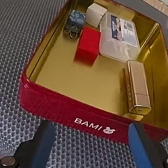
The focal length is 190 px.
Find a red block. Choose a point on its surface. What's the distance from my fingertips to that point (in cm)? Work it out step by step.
Where the fingertips would meet: pixel (89, 122), depth ≈ 13.1 cm
Red block: pixel (88, 47), depth ≈ 27.7 cm
Ahead = object depth - fingertip depth = 27.7 - 13.1 = 14.6 cm
Right of the fingertips ≈ -0.2 cm
Down from the fingertips ≈ -7.3 cm
Distance = √(ahead² + right² + down²) = √(14.6² + (-0.2)² + (-7.3)²) = 16.3 cm
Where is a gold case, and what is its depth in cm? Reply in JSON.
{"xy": [137, 86], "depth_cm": 25.6}
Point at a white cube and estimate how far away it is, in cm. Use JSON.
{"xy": [96, 13], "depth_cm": 32.1}
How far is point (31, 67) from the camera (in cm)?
19.3
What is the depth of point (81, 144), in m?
0.20
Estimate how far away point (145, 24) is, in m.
0.35
